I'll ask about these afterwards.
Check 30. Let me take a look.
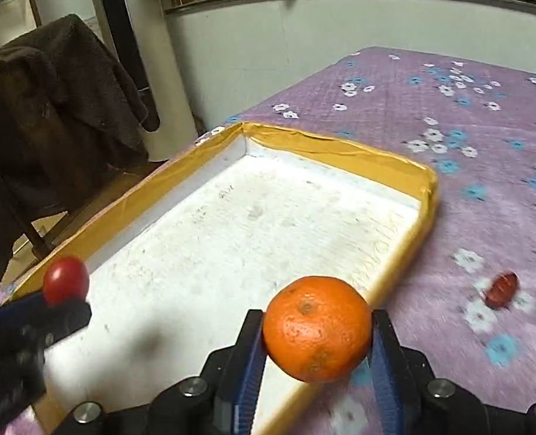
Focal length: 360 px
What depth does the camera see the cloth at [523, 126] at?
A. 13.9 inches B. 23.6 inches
A
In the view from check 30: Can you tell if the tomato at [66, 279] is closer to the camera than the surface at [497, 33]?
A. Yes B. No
A
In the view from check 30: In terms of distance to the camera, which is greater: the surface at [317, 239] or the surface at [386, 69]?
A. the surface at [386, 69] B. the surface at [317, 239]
A
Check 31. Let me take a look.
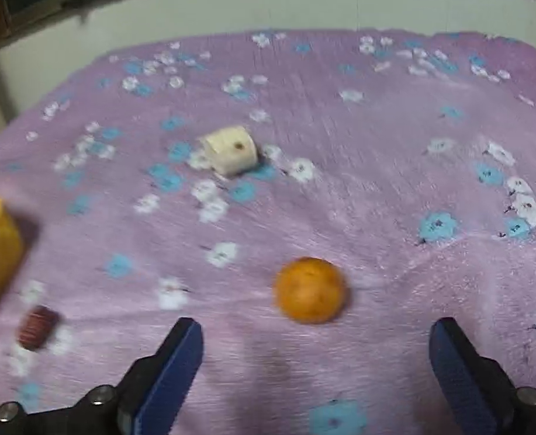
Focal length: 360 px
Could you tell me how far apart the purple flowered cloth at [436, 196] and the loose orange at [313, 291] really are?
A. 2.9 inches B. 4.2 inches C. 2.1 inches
B
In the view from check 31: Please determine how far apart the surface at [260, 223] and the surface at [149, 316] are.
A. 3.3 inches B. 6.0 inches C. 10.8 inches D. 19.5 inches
A
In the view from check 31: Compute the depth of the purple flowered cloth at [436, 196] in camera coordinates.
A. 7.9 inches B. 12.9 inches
A
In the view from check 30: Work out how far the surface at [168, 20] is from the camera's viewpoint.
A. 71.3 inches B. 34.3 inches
A
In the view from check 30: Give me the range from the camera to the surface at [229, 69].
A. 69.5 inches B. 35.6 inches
A
